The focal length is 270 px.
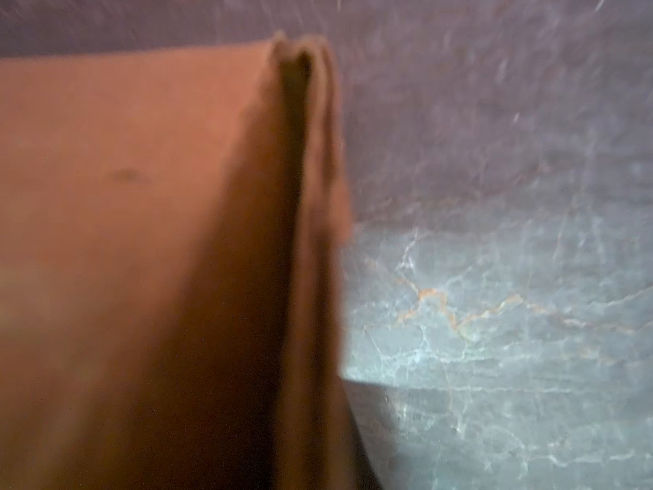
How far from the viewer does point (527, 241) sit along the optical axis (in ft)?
0.522

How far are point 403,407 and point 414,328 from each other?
4.8 cm

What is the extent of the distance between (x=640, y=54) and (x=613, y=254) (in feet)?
0.320

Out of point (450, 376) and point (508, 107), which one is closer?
point (508, 107)

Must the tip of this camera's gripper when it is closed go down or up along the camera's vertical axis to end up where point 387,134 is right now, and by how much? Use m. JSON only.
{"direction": "up", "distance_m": 0.107}

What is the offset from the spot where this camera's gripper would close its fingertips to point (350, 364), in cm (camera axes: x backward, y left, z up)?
(-7.6, -1.7, -2.0)

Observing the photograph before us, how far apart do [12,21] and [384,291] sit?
266 millimetres

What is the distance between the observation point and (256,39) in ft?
0.491

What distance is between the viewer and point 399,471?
181 millimetres

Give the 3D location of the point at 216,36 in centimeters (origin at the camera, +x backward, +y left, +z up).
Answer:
(-15.0, 6.2, 10.9)

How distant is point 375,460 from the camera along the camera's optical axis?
18.0 centimetres

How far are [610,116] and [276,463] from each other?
247 millimetres

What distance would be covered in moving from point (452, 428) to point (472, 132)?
0.166m

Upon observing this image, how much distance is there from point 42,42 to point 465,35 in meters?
0.241

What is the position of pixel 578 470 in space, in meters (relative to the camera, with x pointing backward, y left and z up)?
(-0.176, -0.154, -0.129)

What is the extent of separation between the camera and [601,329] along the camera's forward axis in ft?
0.538

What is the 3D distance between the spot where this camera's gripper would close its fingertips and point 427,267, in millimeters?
98

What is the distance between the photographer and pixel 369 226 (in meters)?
0.161

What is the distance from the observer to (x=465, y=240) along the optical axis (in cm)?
16.0

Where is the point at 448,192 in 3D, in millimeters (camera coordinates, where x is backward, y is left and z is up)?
(-157, -69, 28)

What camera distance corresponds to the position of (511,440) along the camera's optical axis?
0.574ft

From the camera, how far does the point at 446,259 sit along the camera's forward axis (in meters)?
0.162

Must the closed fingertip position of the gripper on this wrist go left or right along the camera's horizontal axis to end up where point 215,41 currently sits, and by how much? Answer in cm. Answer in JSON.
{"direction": "left", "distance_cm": 6.0}
